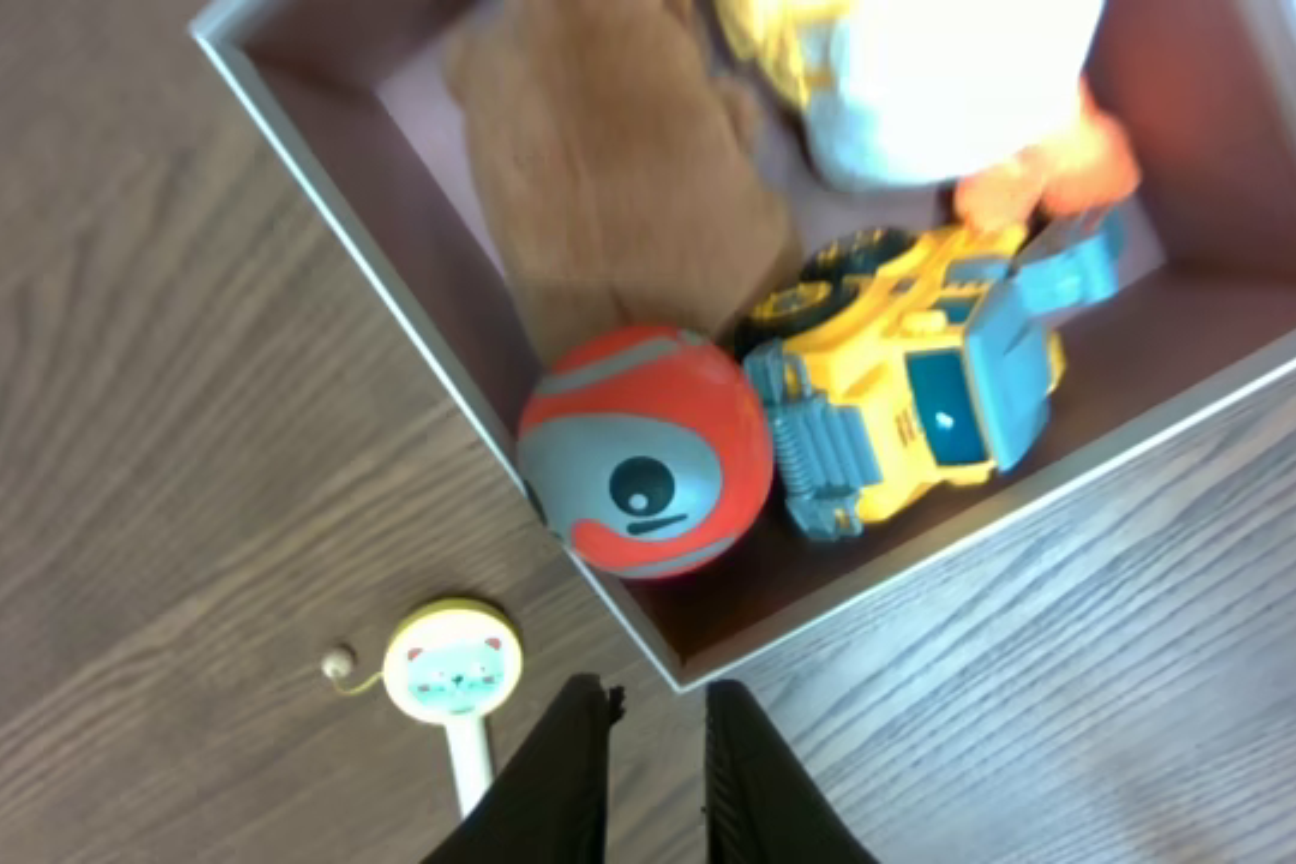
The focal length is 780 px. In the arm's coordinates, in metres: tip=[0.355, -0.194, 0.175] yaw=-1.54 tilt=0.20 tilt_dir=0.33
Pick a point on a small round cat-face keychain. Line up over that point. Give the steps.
Small round cat-face keychain: at (454, 666)
Going straight down, the gripper lands at: (676, 510)
Offset right in the picture ≈ -0.086 m
Offset up in the picture ≈ -0.102 m
Picture right, in the arm's axes = (cos(yaw), sin(yaw)) = (cos(-1.54), sin(-1.54)) = (0.031, -1.000)
Picture up, in the arm's axes = (-sin(yaw), cos(yaw)) = (1.000, 0.031)
Move = offset right × picture right + offset up × picture up = -0.086 × (0.031, -1.000) + (-0.102) × (1.000, 0.031) = (-0.105, 0.083) m
New position = tip + move = (0.355, -0.194) + (-0.105, 0.083) = (0.250, -0.111) m
Length of the move = √((-0.105)² + 0.083²) = 0.134 m
Lined up to begin with (within 0.02 m)? 0.134 ≥ 0.02, so no
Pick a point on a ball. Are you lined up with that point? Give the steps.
Ball: at (646, 457)
Going straight down, the gripper lands at: (676, 510)
Offset right in the picture ≈ -0.007 m
Offset up in the picture ≈ 0.011 m
Picture right, in the arm's axes = (cos(yaw), sin(yaw)) = (cos(-1.54), sin(-1.54)) = (0.031, -1.000)
Picture up, in the arm's axes = (-sin(yaw), cos(yaw)) = (1.000, 0.031)
Move = offset right × picture right + offset up × picture up = -0.007 × (0.031, -1.000) + 0.011 × (1.000, 0.031) = (0.011, 0.007) m
New position = tip + move = (0.355, -0.194) + (0.011, 0.007) = (0.366, -0.187) m
Length of the move = √(0.011² + 0.007²) = 0.013 m
Lined up (within 0.02 m)? 0.013 < 0.02, so yes
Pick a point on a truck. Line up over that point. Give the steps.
Truck: at (910, 397)
Going straight down, the gripper lands at: (676, 510)
Offset right in the picture ≈ 0.054 m
Offset up in the picture ≈ 0.017 m
Picture right, in the arm's axes = (cos(yaw), sin(yaw)) = (cos(-1.54), sin(-1.54)) = (0.031, -1.000)
Picture up, in the arm's axes = (-sin(yaw), cos(yaw)) = (1.000, 0.031)
Move = offset right × picture right + offset up × picture up = 0.054 × (0.031, -1.000) + 0.017 × (1.000, 0.031) = (0.019, -0.053) m
New position = tip + move = (0.355, -0.194) + (0.019, -0.053) = (0.374, -0.247) m
Length of the move = √(0.019² + (-0.053)²) = 0.056 m
Lined up to begin with (within 0.02 m)? 0.056 ≥ 0.02, so no
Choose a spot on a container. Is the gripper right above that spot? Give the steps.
Container: at (349, 219)
Going straight down, the gripper lands at: (676, 510)
Offset right in the picture ≈ -0.077 m
Offset up in the picture ≈ 0.057 m
Picture right, in the arm's axes = (cos(yaw), sin(yaw)) = (cos(-1.54), sin(-1.54)) = (0.031, -1.000)
Picture up, in the arm's axes = (-sin(yaw), cos(yaw)) = (1.000, 0.031)
Move = offset right × picture right + offset up × picture up = -0.077 × (0.031, -1.000) + 0.057 × (1.000, 0.031) = (0.055, 0.079) m
New position = tip + move = (0.355, -0.194) + (0.055, 0.079) = (0.410, -0.115) m
Length of the move = √(0.055² + 0.079²) = 0.096 m
Lined up (within 0.02 m)? 0.096 ≥ 0.02, so no
